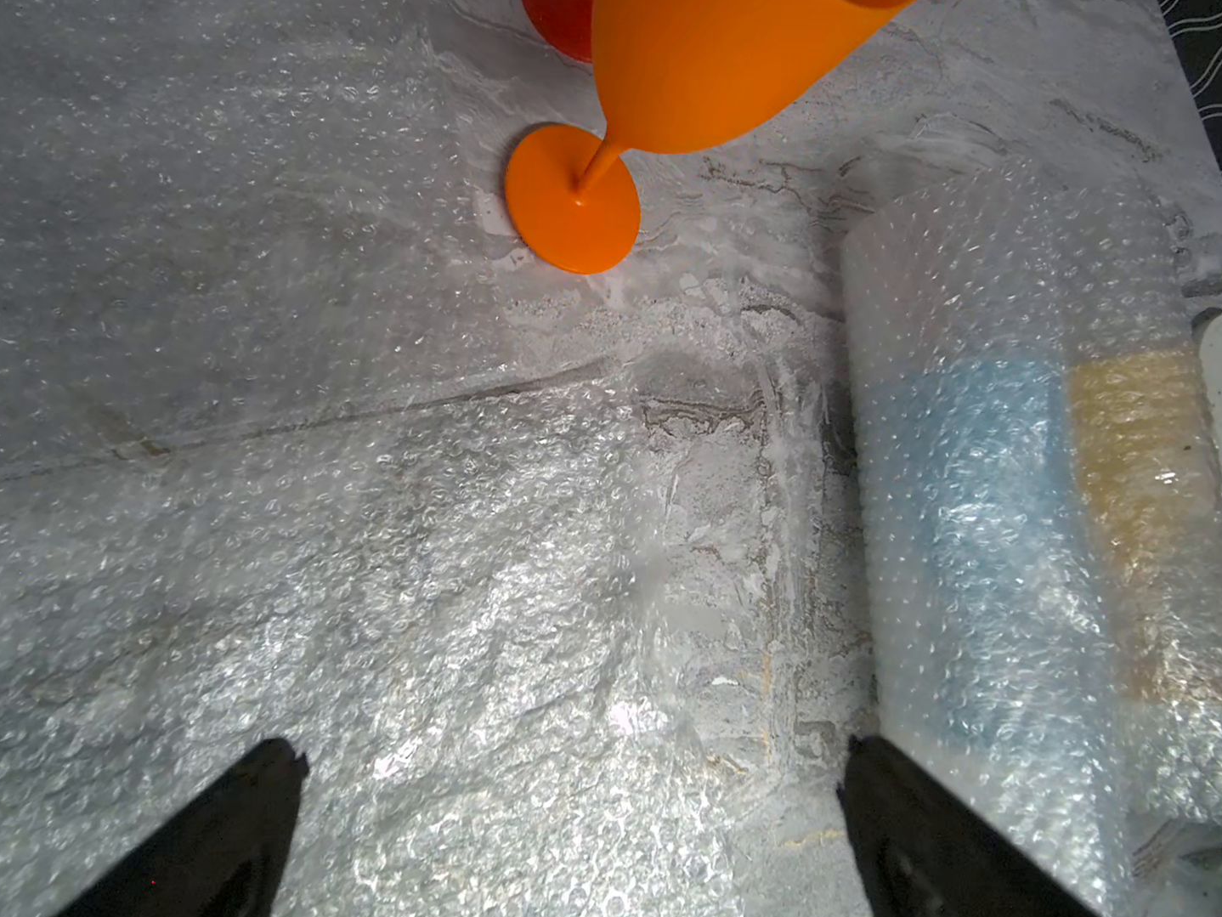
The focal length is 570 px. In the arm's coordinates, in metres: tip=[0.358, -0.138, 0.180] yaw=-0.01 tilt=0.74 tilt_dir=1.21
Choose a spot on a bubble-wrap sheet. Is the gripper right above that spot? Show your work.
Bubble-wrap sheet: pixel (984, 589)
Going straight down, the gripper lands at: (466, 663)
Offset right in the image: about 0.220 m
Offset up in the image: about 0.029 m
Image right, in the arm's axes = (cos(yaw), sin(yaw)) = (cos(-0.01), sin(-0.01)) = (1.000, -0.010)
Image up, in the arm's axes = (-sin(yaw), cos(yaw)) = (0.010, 1.000)
Move = offset right * image right + offset up * image up = 0.220 * (1.000, -0.010) + 0.029 * (0.010, 1.000) = (0.220, 0.027) m
Target = tip + move = (0.358, -0.138) + (0.220, 0.027) = (0.578, -0.111) m
Distance to move = sqrt(0.220^2 + 0.027^2) = 0.222 m
Lined up (within 0.02 m)? 0.222 >= 0.02, so no
